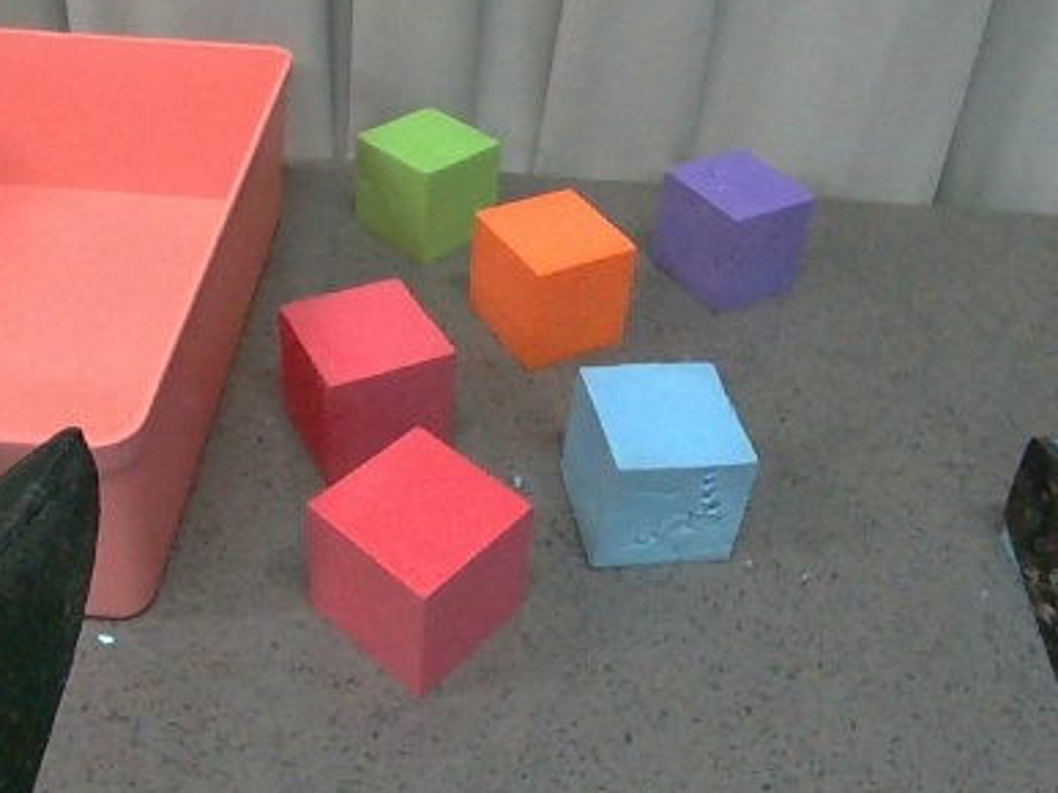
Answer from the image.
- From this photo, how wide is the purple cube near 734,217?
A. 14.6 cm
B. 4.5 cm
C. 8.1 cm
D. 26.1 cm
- C
